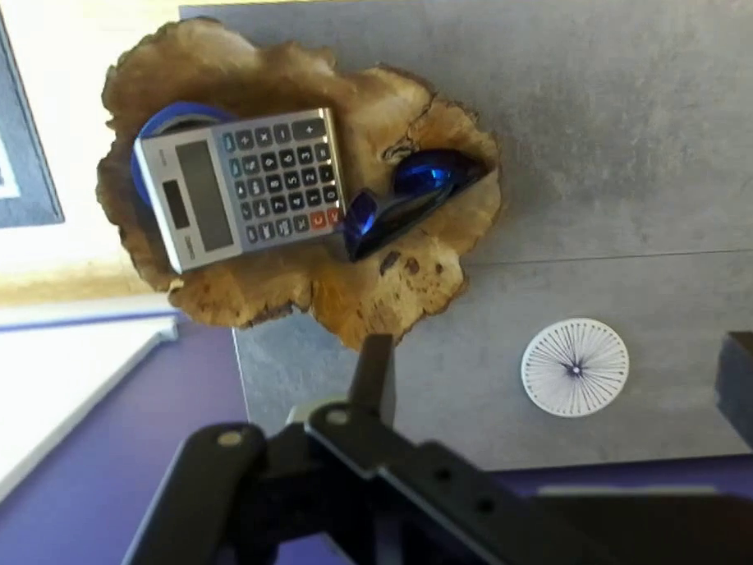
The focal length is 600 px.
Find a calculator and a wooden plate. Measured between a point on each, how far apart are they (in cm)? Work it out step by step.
Calculator: at (237, 190), depth: about 46.8 cm
Wooden plate: at (369, 107), depth: about 47.5 cm
Gap across the image: about 12.1 cm
Depth gap = 47.5 - 46.8 = 0.7 cm
Total distance = sqrt(gap across the image^2 + depth gap^2) = sqrt(12.1^2 + 0.7^2) = 12.1 cm
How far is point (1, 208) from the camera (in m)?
1.29
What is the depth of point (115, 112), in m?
0.46
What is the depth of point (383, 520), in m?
0.10
